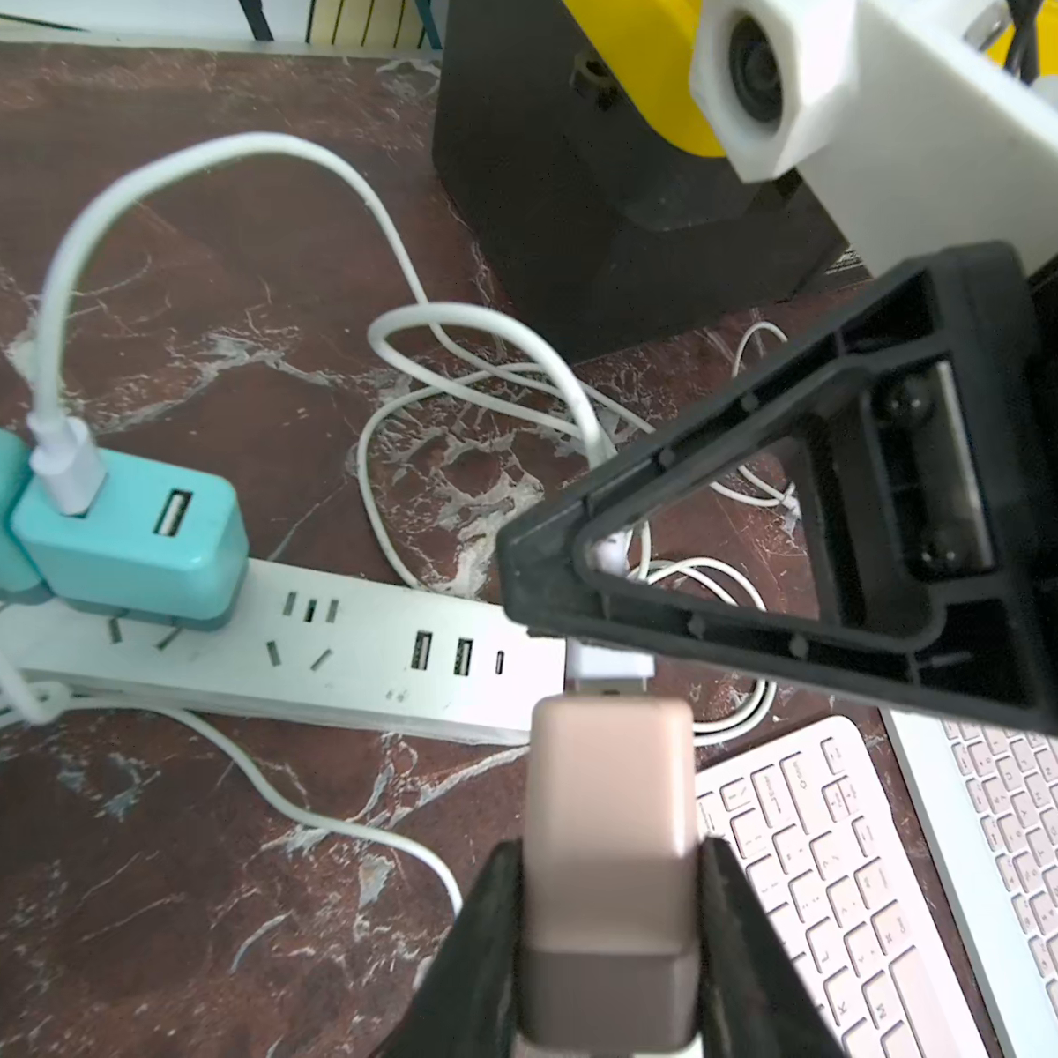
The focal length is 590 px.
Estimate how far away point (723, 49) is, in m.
0.127
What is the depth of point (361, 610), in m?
0.197
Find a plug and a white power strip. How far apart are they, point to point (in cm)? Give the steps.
Plug: pixel (147, 560), depth ≈ 13.9 cm
White power strip: pixel (341, 651), depth ≈ 18.9 cm
Gap across the image ≈ 3.8 cm
Depth gap = 18.9 - 13.9 = 5.0 cm
Straight-line distance = √(gap across the image² + depth gap²) = √(3.8² + 5.0²) = 6.3 cm
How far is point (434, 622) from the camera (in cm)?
20.5
